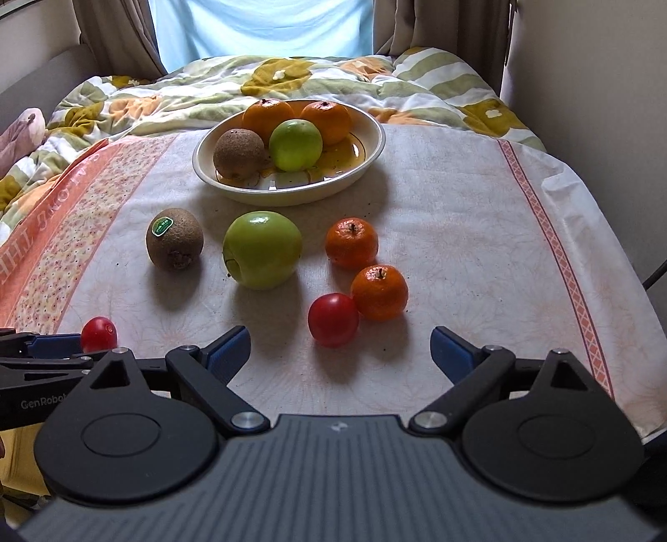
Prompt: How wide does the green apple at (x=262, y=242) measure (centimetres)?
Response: 5.3 cm.

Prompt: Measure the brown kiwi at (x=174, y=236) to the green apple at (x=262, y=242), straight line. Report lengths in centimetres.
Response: 7.7 cm.

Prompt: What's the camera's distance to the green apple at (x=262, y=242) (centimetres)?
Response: 19.3 cm.

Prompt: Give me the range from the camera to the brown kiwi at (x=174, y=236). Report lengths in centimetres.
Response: 21.1 cm.

